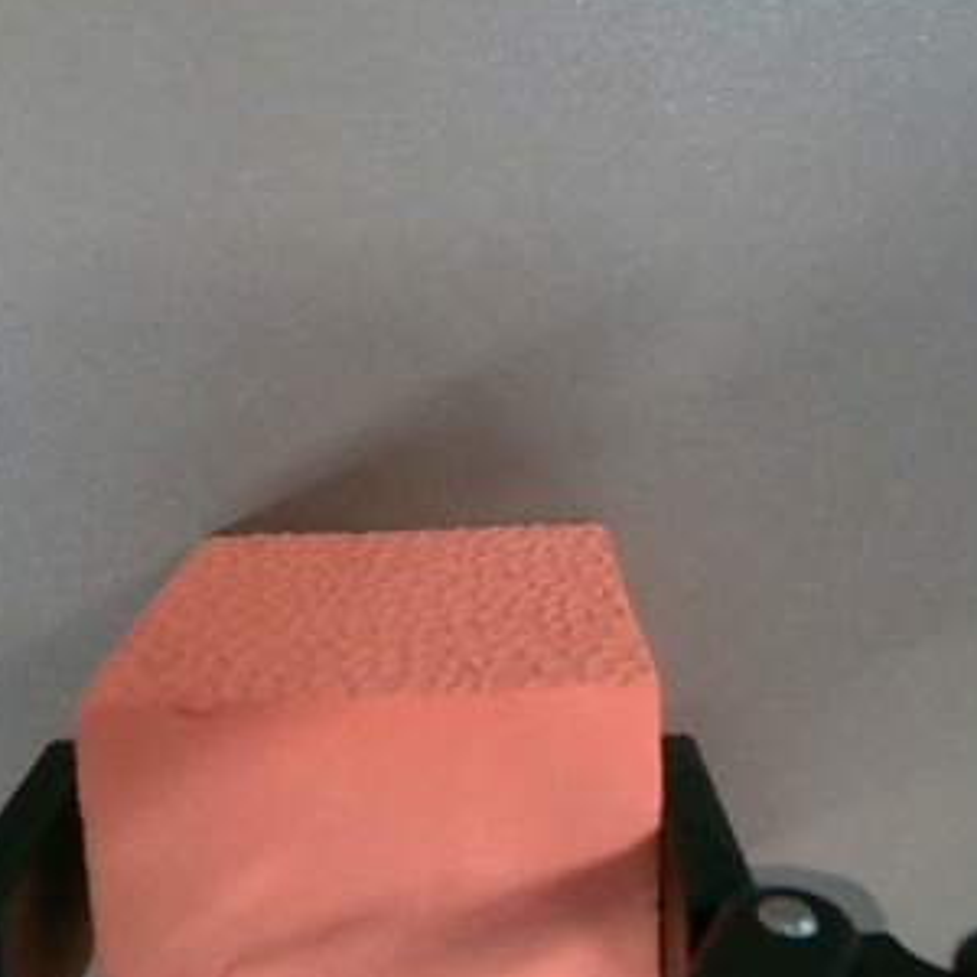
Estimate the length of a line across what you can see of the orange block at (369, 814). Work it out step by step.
Real size ≈ 5.7 cm
Edges: (86, 814), (656, 814)
Apparent size = 656 - 86 = 570 px
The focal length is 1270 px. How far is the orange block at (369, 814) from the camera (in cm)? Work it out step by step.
Depth = focal length * real size / apparent size = 1270 * 5.7 / 570 = 12.7 cm
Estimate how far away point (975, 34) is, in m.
0.178
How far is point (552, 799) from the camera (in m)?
0.127
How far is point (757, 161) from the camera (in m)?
0.180
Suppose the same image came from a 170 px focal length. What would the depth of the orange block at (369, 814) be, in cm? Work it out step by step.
Depth = focal length * real size / apparent size = 170 * 5.7 / 570 = 1.7 cm
